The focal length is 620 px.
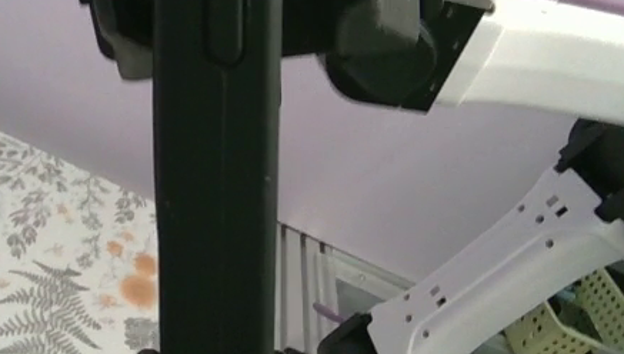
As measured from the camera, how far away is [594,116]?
355 millimetres

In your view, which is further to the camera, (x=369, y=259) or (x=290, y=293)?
(x=369, y=259)

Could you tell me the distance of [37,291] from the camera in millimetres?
541

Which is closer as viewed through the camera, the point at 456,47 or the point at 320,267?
the point at 456,47

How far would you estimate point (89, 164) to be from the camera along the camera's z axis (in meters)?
0.770

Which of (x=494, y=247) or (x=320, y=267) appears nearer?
(x=494, y=247)

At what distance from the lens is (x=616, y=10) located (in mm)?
345

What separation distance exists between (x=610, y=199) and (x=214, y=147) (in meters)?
0.415

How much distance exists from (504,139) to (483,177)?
2.29 inches

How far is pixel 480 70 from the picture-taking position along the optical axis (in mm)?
298

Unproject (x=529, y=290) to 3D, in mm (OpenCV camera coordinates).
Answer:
(148, 79, 465)

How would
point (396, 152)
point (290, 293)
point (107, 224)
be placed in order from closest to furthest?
point (107, 224), point (290, 293), point (396, 152)

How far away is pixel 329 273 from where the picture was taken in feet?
2.693

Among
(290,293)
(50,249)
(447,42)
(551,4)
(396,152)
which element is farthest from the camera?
(396,152)

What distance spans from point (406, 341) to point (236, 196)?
17.70 inches

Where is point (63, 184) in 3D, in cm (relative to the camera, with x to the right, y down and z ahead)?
(-28.1, 0.9, 66.5)

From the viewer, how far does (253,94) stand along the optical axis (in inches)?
2.49

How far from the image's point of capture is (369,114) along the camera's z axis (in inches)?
29.95

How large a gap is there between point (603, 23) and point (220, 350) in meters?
0.313

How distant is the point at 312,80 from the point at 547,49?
1.436 ft

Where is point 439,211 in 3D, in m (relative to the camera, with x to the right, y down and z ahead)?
(0.160, 0.045, 0.847)

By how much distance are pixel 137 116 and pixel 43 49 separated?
5.43 inches

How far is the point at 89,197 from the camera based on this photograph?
2.210 ft
